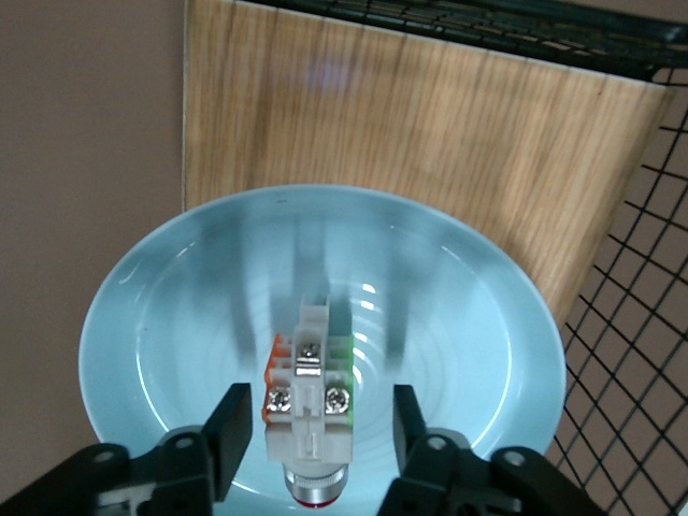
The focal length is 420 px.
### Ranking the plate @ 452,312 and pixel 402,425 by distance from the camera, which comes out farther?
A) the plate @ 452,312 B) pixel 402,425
A)

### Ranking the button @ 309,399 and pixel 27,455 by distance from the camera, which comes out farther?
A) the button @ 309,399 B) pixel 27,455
B)

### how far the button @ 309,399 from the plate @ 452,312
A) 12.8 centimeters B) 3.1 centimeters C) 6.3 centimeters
C)

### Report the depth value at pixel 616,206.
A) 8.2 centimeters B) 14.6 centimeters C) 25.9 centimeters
B)

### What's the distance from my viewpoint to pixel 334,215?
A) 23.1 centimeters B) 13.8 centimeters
B)

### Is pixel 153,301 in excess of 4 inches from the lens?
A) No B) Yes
B)

